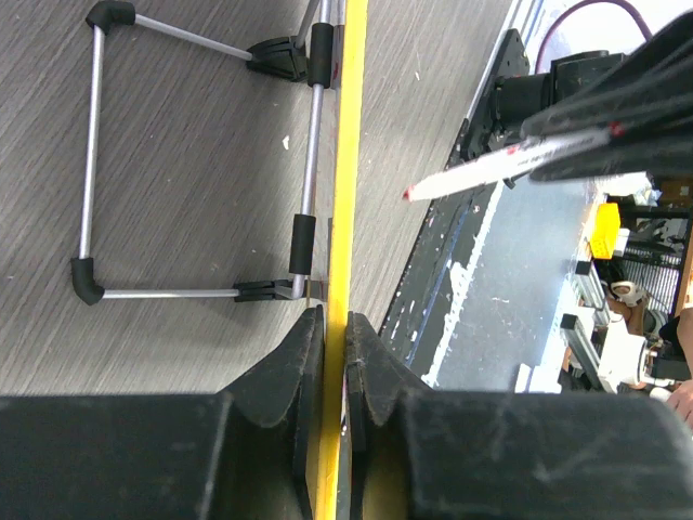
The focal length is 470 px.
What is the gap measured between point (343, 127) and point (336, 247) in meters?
0.032

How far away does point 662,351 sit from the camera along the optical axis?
1.042 m

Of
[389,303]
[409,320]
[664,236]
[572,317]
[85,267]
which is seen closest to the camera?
[85,267]

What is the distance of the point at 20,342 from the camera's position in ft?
0.746

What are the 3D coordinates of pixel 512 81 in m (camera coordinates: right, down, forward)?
(0.196, -0.210, 0.554)

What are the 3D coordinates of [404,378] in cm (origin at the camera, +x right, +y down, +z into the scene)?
(1.1, 2.3, 9.0)

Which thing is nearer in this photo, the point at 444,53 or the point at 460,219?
the point at 444,53

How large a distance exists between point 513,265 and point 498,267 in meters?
0.056

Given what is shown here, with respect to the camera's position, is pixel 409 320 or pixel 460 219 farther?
pixel 460 219

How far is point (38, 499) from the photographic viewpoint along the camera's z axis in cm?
3.0

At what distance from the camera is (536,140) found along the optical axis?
175 mm

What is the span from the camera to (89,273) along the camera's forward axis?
24.4 cm

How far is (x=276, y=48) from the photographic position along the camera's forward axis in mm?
314

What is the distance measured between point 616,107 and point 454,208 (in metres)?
0.380

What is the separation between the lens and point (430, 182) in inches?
7.05

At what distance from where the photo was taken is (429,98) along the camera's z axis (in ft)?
1.565

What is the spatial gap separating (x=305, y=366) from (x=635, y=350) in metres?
1.168

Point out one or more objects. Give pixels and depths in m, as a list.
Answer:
- whiteboard (348, 163): 0.125 m
